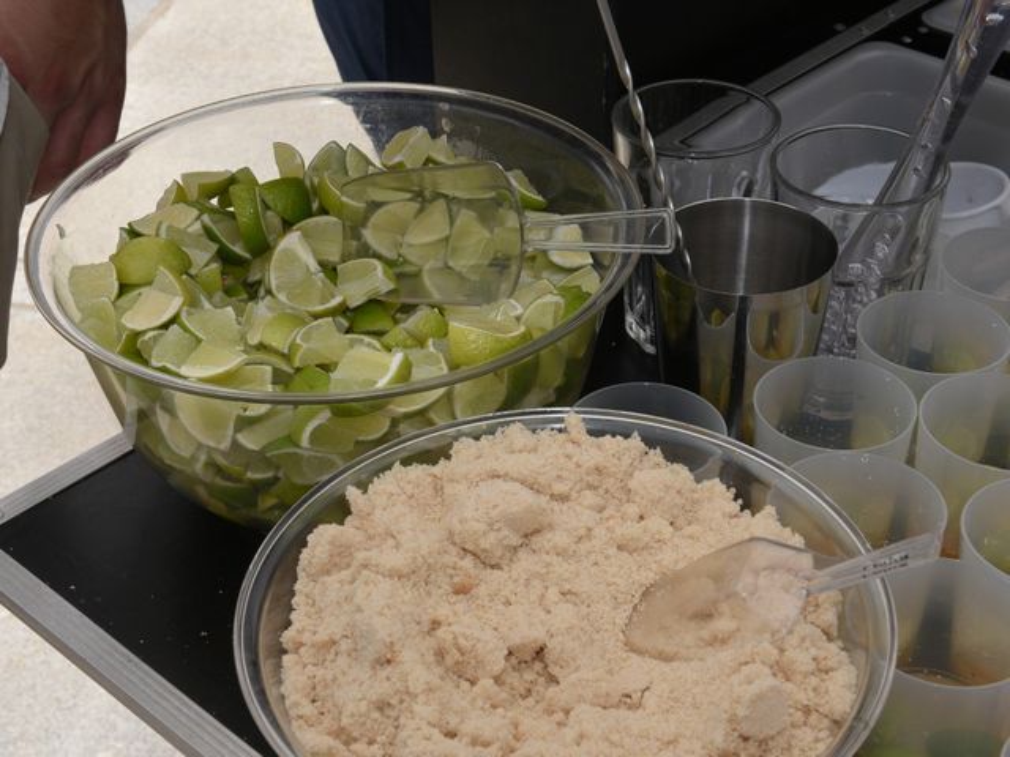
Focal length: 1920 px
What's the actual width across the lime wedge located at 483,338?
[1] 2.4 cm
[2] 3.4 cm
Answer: 1
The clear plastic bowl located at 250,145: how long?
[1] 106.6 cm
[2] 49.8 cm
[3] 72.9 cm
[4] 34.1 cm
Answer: 4
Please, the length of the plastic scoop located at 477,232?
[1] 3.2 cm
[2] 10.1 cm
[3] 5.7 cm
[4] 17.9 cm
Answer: 4
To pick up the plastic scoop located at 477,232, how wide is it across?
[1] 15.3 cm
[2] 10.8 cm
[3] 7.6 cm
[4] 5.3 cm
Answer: 3
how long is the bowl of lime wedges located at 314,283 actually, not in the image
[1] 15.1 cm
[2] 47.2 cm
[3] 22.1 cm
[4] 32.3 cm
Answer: 4
